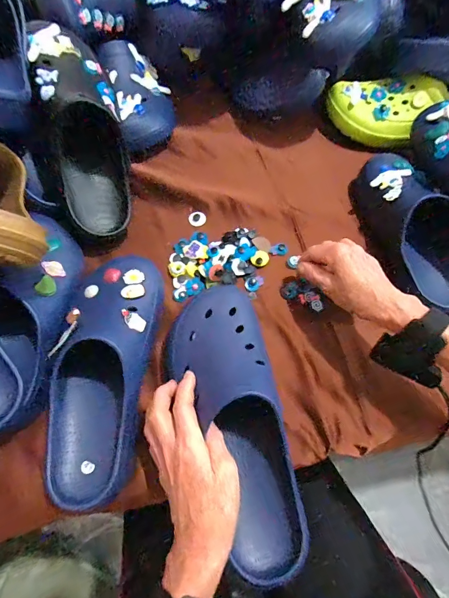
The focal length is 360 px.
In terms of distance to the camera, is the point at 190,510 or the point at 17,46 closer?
the point at 190,510

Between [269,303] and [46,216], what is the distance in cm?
32.1

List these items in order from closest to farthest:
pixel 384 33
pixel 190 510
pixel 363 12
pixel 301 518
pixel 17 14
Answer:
pixel 190 510, pixel 301 518, pixel 17 14, pixel 363 12, pixel 384 33

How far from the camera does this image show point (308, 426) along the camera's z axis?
40.6cm

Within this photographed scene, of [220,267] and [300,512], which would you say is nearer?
[300,512]

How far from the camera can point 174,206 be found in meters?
0.551

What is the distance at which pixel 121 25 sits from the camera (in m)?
0.562

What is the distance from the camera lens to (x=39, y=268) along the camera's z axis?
43.1 centimetres

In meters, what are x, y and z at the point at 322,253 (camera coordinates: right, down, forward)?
(0.114, -0.053, 0.418)

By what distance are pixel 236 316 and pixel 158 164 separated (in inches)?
12.64

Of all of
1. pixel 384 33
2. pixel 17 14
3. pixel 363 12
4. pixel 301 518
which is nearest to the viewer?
pixel 301 518

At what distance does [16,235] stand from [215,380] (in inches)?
8.99

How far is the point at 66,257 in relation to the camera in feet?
1.526

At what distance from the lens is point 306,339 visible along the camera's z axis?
458mm

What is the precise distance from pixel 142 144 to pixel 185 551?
1.751 feet

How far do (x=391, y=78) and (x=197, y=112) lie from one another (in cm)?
32.6

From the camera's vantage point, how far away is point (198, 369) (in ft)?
1.240

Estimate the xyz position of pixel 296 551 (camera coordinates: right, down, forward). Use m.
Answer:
(0.067, 0.236, 0.337)

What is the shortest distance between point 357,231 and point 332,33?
0.274 m

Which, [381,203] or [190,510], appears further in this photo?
[381,203]

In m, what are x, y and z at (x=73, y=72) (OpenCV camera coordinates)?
(-0.191, -0.287, 0.455)

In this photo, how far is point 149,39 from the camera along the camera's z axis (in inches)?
23.02

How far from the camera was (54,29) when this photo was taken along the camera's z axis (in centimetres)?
45.7
